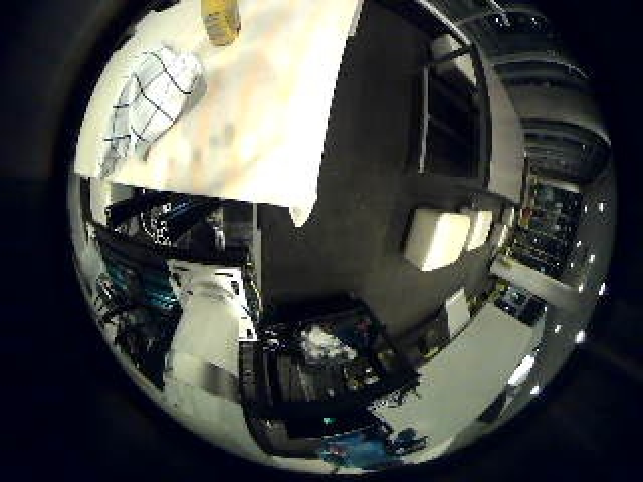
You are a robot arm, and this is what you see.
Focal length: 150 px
Q: what is distance of the pale table at pixel <266, 121> to the camera
A: 0.21 m
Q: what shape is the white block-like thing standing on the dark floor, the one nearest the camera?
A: It's boxy, like a cube with slightly rounded edges.
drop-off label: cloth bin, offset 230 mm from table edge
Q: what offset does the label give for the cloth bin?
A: The label gives an offset of 230 mm.
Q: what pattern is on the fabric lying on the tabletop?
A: It has dark crossing lines forming a grid of checks on white.
Q: How long would a straight line from the pale table at pixel <266, 121> to the surface at <437, 155> be?
A: 1.61 m
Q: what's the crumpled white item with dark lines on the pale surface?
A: a checked cloth
